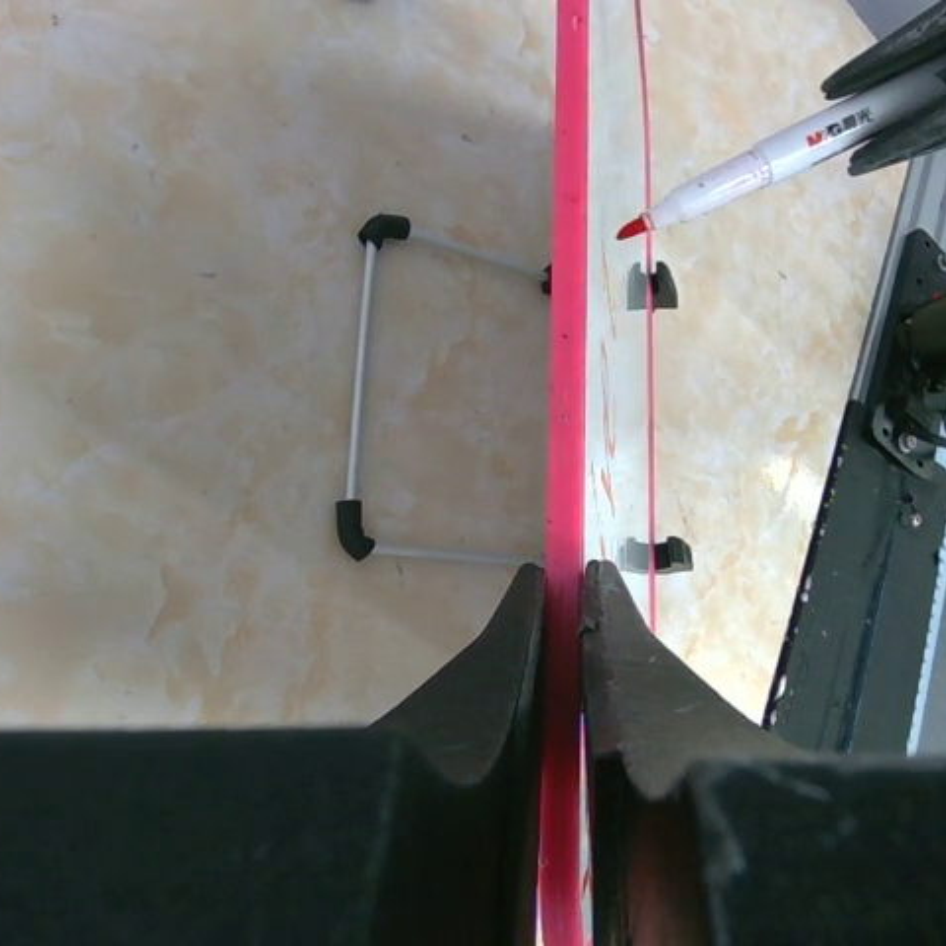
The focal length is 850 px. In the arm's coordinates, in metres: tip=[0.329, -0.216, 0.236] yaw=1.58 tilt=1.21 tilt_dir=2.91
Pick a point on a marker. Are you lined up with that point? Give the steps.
Marker: at (828, 133)
Going straight down, the gripper lands at: (264, 653)
Gap right in the picture ≈ 0.052 m
Gap up in the picture ≈ 0.099 m
Picture right, in the arm's axes = (cos(yaw), sin(yaw)) = (cos(1.58), sin(1.58)) = (-0.009, 1.000)
Picture up, in the arm's axes = (-sin(yaw), cos(yaw)) = (-1.000, -0.009)
Move = gap right × picture right + gap up × picture up = 0.052 × (-0.009, 1.000) + 0.099 × (-1.000, -0.009) = (-0.099, 0.051) m
Target = tip + move = (0.329, -0.216) + (-0.099, 0.051) = (0.230, -0.165) m
Distance to move = √((-0.099)² + 0.051²) = 0.111 m
Lined up (within 0.02 m)? 0.111 ≥ 0.02, so no
